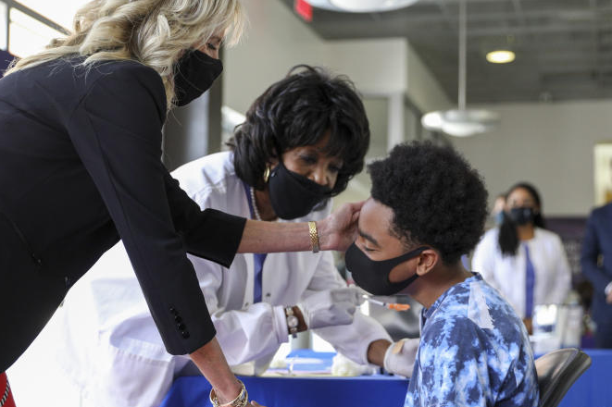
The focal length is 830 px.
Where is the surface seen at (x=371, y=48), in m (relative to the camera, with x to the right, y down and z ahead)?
(0.75, -1.77, 9.47)

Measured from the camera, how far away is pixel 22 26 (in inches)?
167

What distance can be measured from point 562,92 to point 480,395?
11.3 m

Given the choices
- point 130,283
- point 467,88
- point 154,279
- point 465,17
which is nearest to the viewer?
point 154,279

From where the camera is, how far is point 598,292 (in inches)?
177

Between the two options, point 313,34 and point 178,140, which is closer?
point 178,140

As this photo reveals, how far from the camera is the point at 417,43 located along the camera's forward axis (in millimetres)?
9563

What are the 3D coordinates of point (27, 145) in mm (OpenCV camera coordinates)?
(-426, -88, 1275)

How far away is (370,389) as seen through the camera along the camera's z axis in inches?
74.0

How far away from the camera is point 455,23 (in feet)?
29.1

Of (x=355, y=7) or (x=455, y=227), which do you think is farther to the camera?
(x=355, y=7)

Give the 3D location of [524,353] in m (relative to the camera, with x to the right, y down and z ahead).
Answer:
(0.35, 0.24, 1.30)

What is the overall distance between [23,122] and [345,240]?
0.72 metres

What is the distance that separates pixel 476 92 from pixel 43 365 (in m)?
8.86

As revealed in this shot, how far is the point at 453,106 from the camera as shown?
41.9 feet

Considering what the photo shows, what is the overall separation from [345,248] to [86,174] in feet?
2.06

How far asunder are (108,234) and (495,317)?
653 mm

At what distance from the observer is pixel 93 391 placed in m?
1.87

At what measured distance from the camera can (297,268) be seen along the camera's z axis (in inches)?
86.4

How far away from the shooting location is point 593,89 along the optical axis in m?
11.6

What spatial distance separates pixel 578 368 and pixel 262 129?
1.04m

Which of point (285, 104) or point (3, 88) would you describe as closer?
point (3, 88)

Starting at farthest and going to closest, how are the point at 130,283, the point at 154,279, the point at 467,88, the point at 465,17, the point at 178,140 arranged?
the point at 467,88, the point at 465,17, the point at 178,140, the point at 130,283, the point at 154,279
